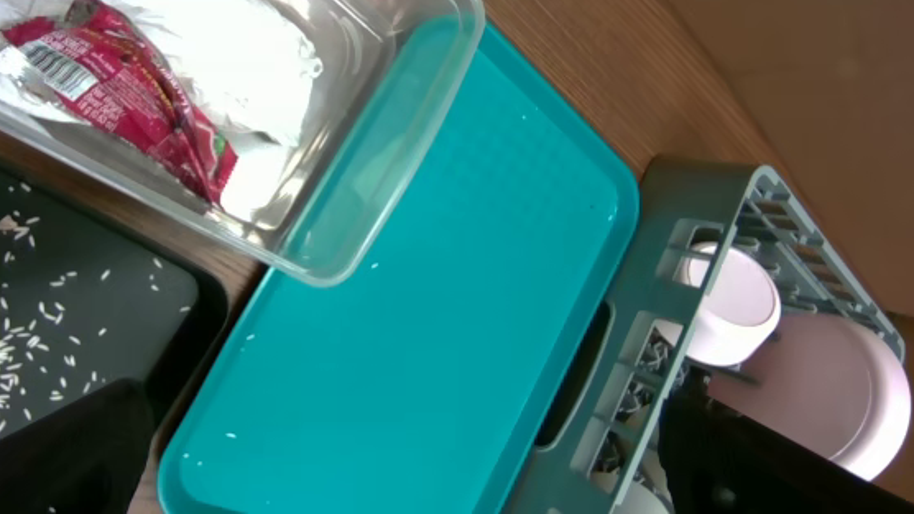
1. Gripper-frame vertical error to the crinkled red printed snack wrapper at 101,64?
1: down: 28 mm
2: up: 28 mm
2
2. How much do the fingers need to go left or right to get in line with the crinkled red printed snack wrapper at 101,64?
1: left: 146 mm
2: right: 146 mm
1
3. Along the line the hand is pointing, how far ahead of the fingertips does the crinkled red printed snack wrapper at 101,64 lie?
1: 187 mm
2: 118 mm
1
